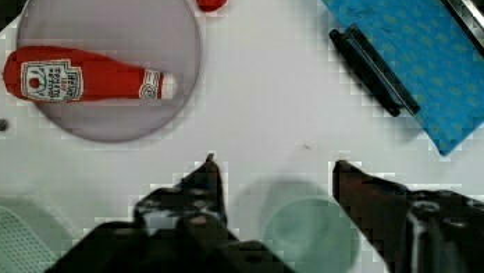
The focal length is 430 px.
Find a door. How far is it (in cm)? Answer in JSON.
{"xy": [413, 43], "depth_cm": 55.0}
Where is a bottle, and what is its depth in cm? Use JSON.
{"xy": [82, 82], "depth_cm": 53.4}
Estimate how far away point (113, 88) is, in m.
0.539
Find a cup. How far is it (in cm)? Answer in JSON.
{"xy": [310, 234], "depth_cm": 56.8}
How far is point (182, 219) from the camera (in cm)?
11.1
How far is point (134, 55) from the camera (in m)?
0.571
